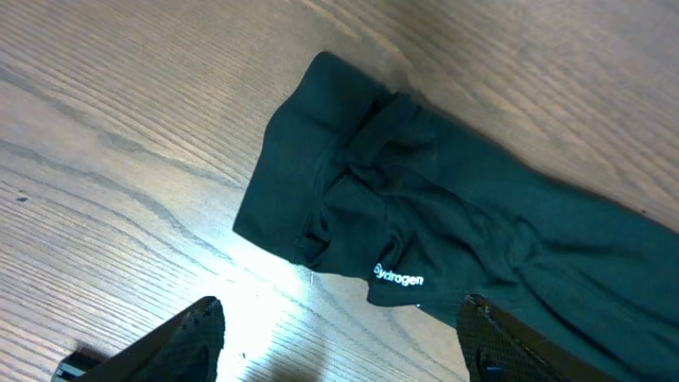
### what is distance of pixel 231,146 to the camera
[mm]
332 mm

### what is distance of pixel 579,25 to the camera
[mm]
359 mm

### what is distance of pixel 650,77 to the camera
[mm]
364 mm

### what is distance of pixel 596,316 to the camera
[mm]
359 mm

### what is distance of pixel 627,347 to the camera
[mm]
362 mm

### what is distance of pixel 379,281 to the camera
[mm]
337 mm

